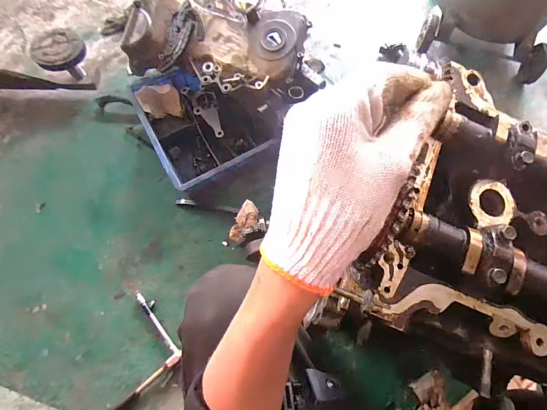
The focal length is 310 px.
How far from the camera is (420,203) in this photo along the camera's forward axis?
23.9 centimetres

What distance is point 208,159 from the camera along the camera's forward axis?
2.914 feet

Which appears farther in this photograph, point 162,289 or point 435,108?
point 162,289

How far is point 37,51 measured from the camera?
2.783 feet

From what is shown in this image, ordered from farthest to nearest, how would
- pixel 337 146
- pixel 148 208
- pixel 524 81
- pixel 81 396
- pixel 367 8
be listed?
pixel 367 8 > pixel 524 81 > pixel 148 208 > pixel 81 396 > pixel 337 146

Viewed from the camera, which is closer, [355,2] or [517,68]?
[517,68]

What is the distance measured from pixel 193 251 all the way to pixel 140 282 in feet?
0.46

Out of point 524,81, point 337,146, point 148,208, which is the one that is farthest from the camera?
point 524,81

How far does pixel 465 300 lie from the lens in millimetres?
223

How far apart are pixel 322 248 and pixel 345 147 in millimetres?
53

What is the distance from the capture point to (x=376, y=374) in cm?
71.2

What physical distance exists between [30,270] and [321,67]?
110.5cm

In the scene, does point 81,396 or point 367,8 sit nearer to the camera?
point 81,396

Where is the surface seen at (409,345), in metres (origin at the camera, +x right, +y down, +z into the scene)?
(0.330, 0.340, 0.723)

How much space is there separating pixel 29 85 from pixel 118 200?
39.4 centimetres

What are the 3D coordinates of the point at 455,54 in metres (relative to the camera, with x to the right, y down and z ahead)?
(0.631, -0.521, 1.016)

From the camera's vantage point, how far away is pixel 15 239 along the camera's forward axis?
1.02 metres

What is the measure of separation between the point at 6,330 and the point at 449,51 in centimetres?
150.1

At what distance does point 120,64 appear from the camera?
3.280 feet

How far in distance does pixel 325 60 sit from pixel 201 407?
1036mm

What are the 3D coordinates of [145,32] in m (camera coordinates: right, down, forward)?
(-0.306, -0.421, 0.797)

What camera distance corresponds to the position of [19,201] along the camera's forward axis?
1041 millimetres

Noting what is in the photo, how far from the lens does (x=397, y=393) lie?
27.32 inches
